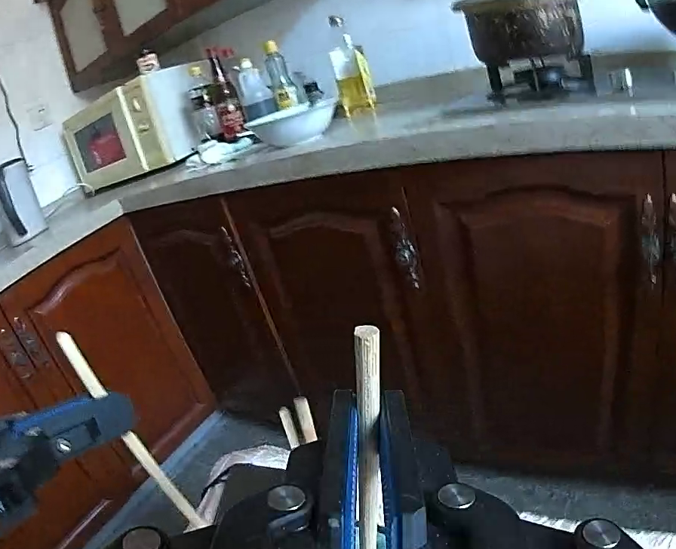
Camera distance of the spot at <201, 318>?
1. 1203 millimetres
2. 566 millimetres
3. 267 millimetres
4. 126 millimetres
1
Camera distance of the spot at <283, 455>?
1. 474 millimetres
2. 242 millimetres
1
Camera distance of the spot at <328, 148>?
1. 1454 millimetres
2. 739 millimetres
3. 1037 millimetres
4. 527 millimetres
2
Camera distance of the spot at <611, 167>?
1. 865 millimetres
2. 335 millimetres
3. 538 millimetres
3
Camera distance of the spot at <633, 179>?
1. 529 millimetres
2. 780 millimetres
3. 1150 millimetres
1
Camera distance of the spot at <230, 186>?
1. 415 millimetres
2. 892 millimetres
2
